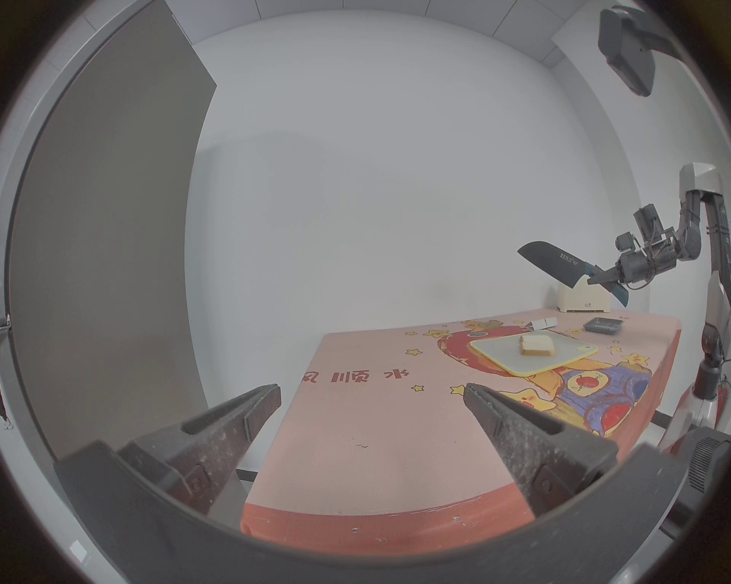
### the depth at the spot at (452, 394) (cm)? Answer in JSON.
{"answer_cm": 25}

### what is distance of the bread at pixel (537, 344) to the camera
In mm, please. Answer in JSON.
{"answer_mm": 340}

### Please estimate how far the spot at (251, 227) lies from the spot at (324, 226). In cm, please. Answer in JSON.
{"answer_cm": 27}

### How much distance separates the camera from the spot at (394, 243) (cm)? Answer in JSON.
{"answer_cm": 67}

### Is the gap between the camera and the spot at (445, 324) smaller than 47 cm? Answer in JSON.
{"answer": false}

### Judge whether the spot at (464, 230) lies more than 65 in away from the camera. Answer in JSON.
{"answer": false}

